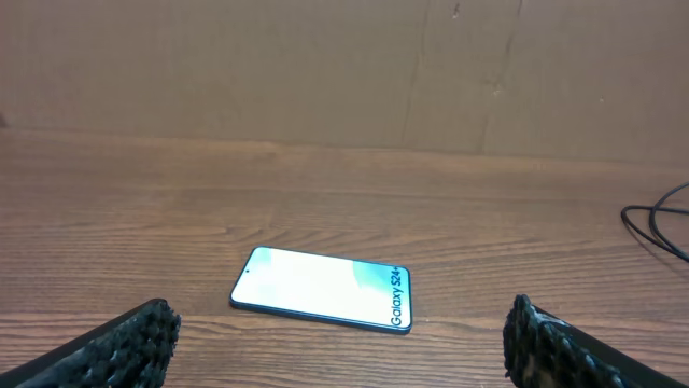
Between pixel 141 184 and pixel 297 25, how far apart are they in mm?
322

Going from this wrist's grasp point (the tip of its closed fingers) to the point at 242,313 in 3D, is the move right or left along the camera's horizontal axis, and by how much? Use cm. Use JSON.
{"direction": "left", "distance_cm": 8.7}

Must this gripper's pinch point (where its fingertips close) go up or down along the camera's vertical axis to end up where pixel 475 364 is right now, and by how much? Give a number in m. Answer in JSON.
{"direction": "down", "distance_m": 0.100}

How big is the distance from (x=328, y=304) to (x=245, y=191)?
22.6 cm

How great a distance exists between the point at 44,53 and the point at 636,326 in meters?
0.832

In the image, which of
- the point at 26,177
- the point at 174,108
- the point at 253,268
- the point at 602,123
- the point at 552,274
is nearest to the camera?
the point at 253,268

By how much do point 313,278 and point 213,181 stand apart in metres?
0.238

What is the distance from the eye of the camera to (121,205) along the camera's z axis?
0.418 metres

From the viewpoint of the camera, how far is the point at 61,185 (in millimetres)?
445

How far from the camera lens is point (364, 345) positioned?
0.281 metres

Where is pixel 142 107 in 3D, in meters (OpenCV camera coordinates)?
(-0.338, -0.146, 0.579)

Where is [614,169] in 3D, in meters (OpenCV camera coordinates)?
(0.491, -0.046, 0.633)

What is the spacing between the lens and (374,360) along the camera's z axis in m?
0.270

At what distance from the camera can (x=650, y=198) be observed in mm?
543

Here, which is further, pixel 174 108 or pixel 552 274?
pixel 174 108

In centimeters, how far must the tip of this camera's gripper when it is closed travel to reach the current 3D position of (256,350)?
20.6

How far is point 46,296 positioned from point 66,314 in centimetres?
3.2

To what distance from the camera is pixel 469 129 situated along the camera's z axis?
2.057 ft

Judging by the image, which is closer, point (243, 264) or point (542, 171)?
point (243, 264)

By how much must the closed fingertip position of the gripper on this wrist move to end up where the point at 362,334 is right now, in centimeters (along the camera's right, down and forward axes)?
(1.5, 8.2, 19.4)

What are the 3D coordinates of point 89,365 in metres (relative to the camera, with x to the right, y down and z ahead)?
(-0.048, 0.032, 0.065)

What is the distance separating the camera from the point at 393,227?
0.423m

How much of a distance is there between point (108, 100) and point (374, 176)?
1.491 feet

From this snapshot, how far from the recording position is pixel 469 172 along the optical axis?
571 mm

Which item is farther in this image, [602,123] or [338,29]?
[602,123]

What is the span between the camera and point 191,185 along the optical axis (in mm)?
470

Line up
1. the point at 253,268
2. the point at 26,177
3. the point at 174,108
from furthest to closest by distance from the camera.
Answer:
the point at 174,108 > the point at 26,177 > the point at 253,268
